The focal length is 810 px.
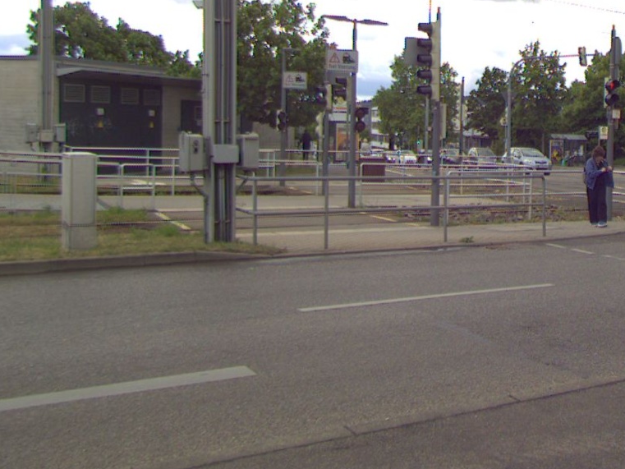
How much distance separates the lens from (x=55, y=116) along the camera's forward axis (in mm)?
28988

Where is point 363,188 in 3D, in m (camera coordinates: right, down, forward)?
(1.44, -1.22, 22.70)

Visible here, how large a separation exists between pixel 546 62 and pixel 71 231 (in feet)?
227

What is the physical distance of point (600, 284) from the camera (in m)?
8.37

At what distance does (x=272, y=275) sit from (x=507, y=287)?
8.36ft

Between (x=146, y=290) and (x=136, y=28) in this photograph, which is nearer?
(x=146, y=290)

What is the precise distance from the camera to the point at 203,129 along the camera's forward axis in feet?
38.1

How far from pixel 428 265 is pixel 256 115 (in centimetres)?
2552

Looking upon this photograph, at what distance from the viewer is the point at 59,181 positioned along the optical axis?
11048 mm

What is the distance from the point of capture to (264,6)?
1312 inches

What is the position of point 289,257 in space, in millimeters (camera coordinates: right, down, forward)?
(-252, 269, 10470)

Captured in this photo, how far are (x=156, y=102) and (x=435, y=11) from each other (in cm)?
2036

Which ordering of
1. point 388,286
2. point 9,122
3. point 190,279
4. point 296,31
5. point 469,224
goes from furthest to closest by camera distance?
point 296,31 > point 9,122 > point 469,224 > point 190,279 > point 388,286

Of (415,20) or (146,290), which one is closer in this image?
(146,290)

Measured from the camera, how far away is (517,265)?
967 cm

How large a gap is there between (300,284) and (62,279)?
2508 millimetres

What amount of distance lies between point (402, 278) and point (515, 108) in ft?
229

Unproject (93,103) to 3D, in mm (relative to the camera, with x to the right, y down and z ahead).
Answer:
(-7523, -4484, 30260)

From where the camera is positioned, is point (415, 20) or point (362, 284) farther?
point (415, 20)

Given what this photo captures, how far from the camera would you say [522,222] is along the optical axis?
47.8 feet

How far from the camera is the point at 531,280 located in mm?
8465

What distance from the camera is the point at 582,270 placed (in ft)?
30.5

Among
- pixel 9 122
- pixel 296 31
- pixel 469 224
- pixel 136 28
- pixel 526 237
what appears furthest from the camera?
pixel 136 28
